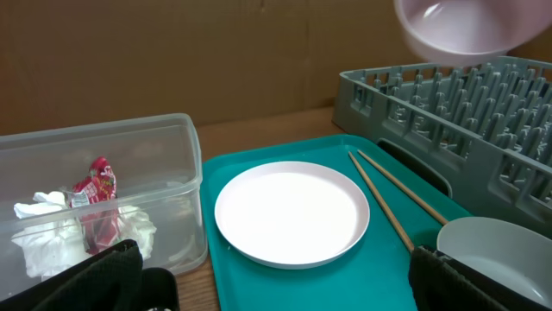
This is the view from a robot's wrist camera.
Would you say the red wrapper at (x=95, y=190) is left or right of the gripper?
Pretty sure it's left.
In this wrist-cam shot, is the teal tray at (x=359, y=283) on the left or the right side of the fingers?
Should be right.
Forward gap along the approach axis between gripper tips and the red wrapper at (x=95, y=190) (centimeters)?
About 21.0 centimetres along the axis.
Approach-axis distance from fingertips to the teal tray at (x=359, y=283), please. Give it in centimeters.
I'd say 12.0 centimetres.
Does the robot need to move its hand up or down, as its camera sees things, to point at the teal tray at (x=359, y=283)?
Move the hand down.
